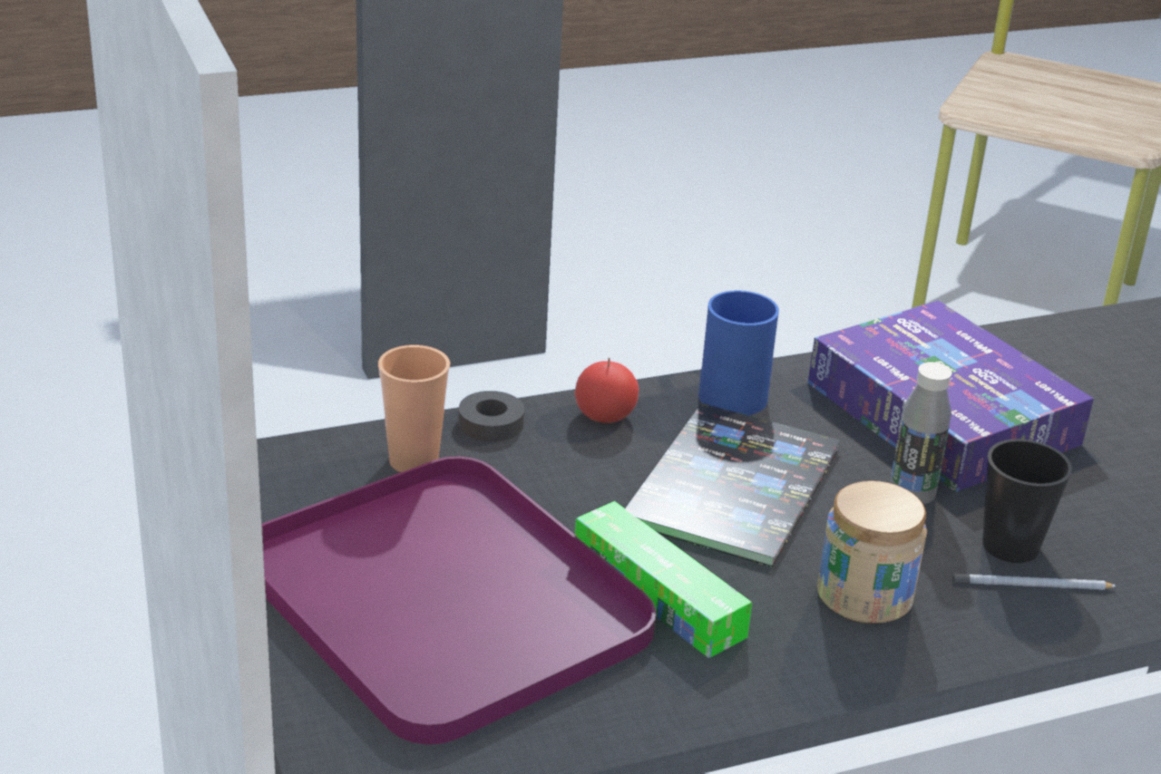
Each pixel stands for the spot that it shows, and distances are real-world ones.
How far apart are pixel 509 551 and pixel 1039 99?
91.18 inches

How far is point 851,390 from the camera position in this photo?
1789 mm

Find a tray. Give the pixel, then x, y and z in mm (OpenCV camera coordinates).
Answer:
(449, 597), at (-114, 183, 1507)

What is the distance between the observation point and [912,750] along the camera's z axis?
1197 millimetres

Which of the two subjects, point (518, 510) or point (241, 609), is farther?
point (518, 510)

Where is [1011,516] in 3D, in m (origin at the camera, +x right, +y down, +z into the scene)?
(0.389, 0.117, 1.566)

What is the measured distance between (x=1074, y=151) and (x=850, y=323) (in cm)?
57.6

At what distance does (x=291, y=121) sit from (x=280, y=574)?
300.3 centimetres

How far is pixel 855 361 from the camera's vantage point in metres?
1.78

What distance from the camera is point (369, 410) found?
3.25 meters

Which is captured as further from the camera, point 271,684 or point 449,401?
point 449,401

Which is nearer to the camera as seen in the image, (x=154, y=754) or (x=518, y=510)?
(x=518, y=510)

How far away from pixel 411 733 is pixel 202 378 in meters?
0.39

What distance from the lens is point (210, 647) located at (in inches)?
50.45

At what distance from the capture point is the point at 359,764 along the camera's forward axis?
1.33 m

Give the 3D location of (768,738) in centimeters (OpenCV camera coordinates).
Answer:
(15.1, 28.1, 139.0)

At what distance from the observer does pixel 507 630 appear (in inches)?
58.01

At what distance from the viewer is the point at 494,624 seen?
147.9cm
